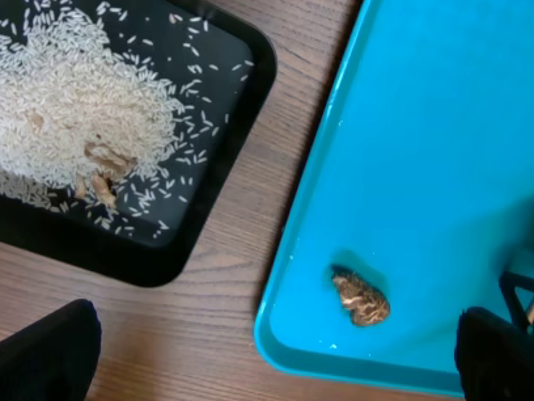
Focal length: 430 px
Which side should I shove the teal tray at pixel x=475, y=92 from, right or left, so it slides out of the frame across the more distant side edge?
right

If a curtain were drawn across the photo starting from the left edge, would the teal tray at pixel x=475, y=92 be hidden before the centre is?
no

